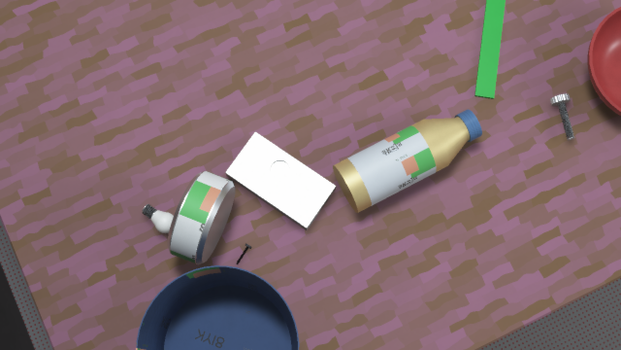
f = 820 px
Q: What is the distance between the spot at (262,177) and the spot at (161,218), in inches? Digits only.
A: 4
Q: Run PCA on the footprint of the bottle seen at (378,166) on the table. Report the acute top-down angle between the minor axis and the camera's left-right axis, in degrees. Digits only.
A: 62
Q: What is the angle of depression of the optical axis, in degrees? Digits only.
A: 77
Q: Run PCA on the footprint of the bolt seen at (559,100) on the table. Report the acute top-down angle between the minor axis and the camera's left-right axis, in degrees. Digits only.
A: 11
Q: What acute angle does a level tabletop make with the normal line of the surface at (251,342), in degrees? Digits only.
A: 90
